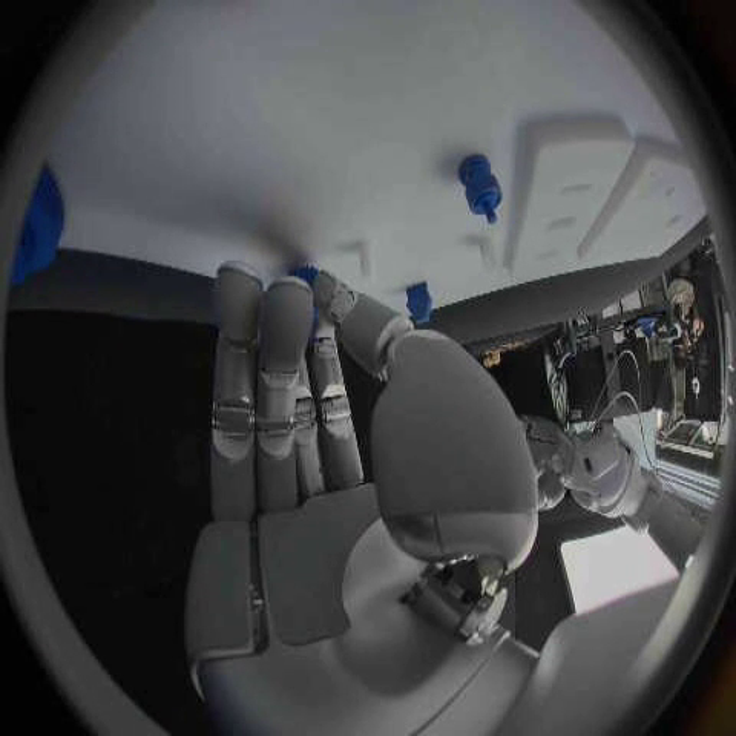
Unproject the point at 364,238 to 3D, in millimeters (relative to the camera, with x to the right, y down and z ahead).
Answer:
(1, -56, 103)

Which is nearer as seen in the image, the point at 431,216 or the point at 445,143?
the point at 445,143

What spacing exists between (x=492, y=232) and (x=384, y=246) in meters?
0.067

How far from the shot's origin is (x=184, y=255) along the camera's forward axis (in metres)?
0.078

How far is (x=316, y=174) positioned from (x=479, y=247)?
4.27 inches

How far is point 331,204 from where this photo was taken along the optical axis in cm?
7.8

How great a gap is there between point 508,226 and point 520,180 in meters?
0.036

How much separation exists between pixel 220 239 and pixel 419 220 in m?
0.099

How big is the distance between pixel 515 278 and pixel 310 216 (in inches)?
7.32

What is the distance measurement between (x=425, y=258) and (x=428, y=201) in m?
0.048

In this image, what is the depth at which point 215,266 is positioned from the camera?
97mm

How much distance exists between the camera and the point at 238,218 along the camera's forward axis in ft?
0.236

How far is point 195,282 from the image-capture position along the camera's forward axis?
0.371ft

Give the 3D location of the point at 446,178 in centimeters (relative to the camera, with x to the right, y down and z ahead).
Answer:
(3.5, -6.3, 6.8)

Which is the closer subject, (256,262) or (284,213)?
(284,213)

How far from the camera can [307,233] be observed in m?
0.093

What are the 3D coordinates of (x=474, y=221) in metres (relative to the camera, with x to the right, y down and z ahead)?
(0.062, -0.064, 0.093)

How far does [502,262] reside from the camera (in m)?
0.133

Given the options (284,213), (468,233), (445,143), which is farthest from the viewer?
(468,233)

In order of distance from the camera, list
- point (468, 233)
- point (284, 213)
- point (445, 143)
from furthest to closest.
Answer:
point (468, 233) > point (284, 213) > point (445, 143)

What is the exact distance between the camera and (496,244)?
111mm

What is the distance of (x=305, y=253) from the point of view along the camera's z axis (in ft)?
0.349
